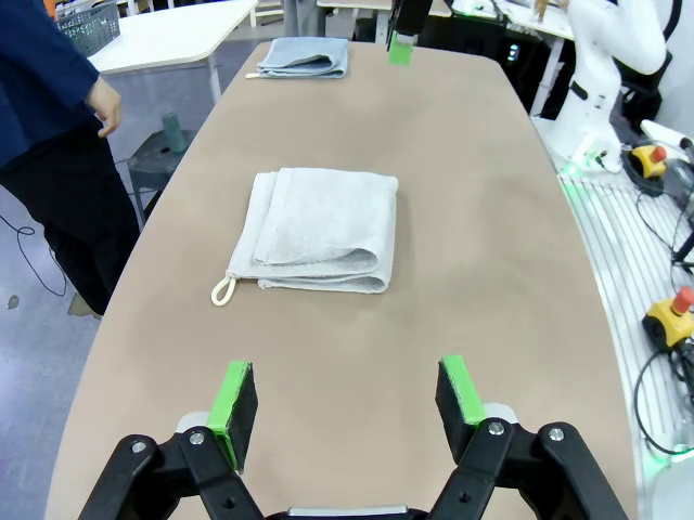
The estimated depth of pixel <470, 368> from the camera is 37.3 cm.
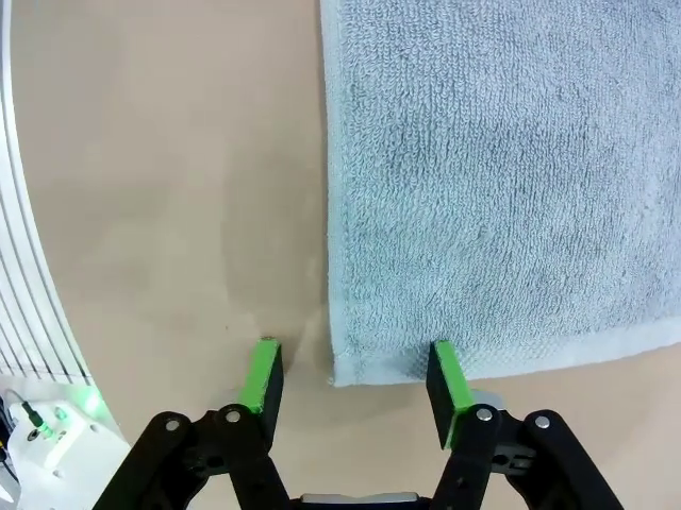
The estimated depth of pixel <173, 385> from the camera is 16.0 cm.
